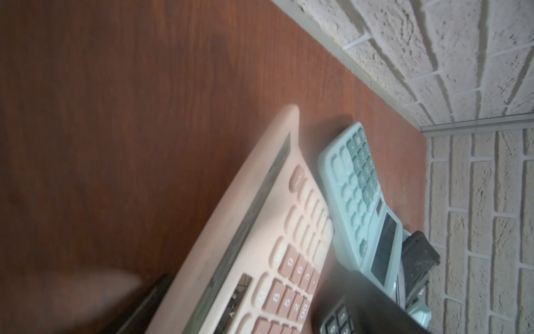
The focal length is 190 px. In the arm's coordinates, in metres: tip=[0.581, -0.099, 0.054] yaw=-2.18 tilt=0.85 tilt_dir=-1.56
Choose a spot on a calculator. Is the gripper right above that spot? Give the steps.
Calculator: at (368, 238)
Where the gripper would land: (263, 278)
Gap right in the picture ≈ 0.140 m
Gap up in the picture ≈ -0.013 m, after correcting for the viewing angle (in raw pixels, the point is above the landing spot)
Picture right, in the arm's axes = (cos(yaw), sin(yaw)) = (cos(-2.18), sin(-2.18)) = (-0.572, -0.820)
Picture up, in the arm's axes = (-sin(yaw), cos(yaw)) = (0.820, -0.572)
Move = gap right × picture right + gap up × picture up = 0.140 × (-0.572, -0.820) + (-0.013) × (0.820, -0.572) = (-0.091, -0.107) m
Target = tip + move = (0.581, -0.099) + (-0.091, -0.107) = (0.490, -0.206) m
Distance to move = √((-0.091)² + (-0.107)²) = 0.140 m
Lined up (within 0.02 m)? 0.140 ≥ 0.02, so no
